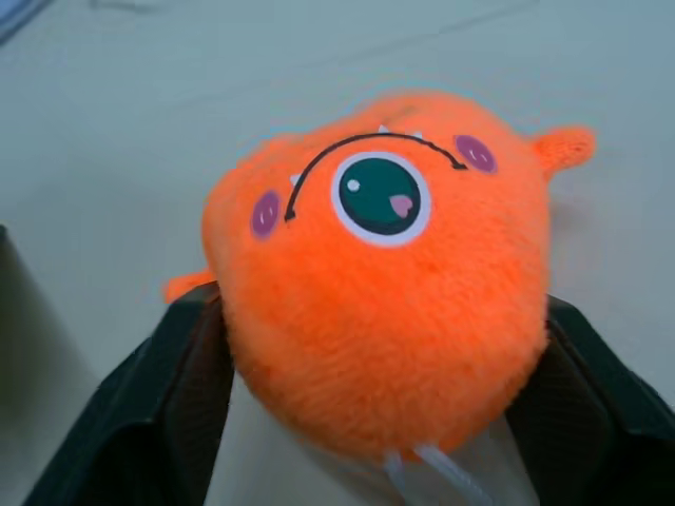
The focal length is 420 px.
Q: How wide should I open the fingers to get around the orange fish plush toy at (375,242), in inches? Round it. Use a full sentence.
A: In reality, the orange fish plush toy at (375,242) is 3 inches wide.
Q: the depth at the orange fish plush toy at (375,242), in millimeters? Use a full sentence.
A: In camera coordinates, the orange fish plush toy at (375,242) has a depth of 72 millimeters.
